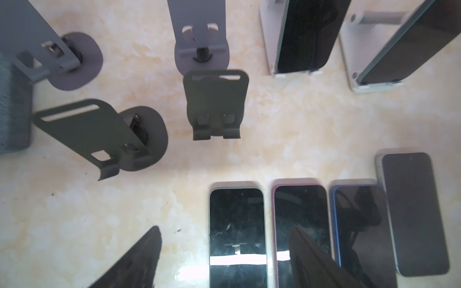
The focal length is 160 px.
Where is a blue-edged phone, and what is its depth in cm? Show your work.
Pixel: (362, 240)
Endpoints: (333, 240), (390, 234)
Span in pixels = sqrt((390 - 333)**2 + (240 - 234)**2) = 57 px
Actual span ~ 7.6 cm
Depth = focal length * actual span / span in pixels = 160 * 7.6 / 57 = 21.3 cm
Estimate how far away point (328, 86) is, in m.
0.244
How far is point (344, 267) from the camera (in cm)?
20.1
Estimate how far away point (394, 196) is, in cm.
21.4
